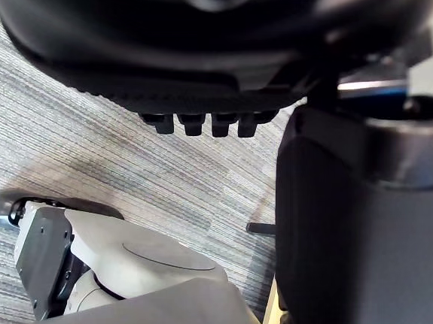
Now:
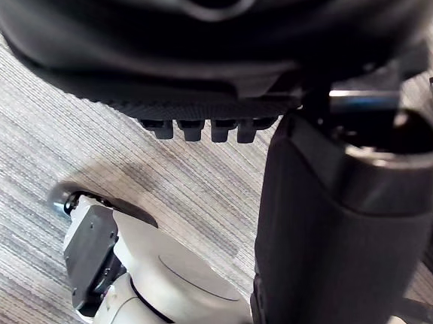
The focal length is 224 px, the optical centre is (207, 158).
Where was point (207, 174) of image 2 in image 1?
[166, 154]
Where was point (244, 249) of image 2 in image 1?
[216, 219]
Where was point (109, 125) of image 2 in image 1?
[43, 118]
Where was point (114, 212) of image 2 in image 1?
[66, 211]
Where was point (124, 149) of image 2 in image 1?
[67, 143]
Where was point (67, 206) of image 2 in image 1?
[12, 216]
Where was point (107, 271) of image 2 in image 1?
[68, 274]
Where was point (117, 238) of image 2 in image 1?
[72, 237]
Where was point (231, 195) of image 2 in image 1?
[195, 170]
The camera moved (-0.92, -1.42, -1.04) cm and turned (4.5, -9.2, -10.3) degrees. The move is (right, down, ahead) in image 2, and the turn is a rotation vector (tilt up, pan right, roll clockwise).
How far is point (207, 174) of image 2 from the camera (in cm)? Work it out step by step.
Same point in image 1: (166, 154)
Lens distortion: small
Without the rotation = (166, 154) rotated by (-4.5, 9.2, 10.3) degrees = (202, 168)
Parallax in y = 168 - 174 = -6 px, too small to triangulate
Depth ≈ 47.5 cm
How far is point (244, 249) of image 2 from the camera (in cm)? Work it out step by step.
Same point in image 1: (216, 219)
Lens distortion: small
Without the rotation = (216, 219) rotated by (-4.5, 9.2, 10.3) degrees = (240, 243)
Parallax in y = 243 - 249 = -6 px, too small to triangulate
Depth ≈ 48.9 cm
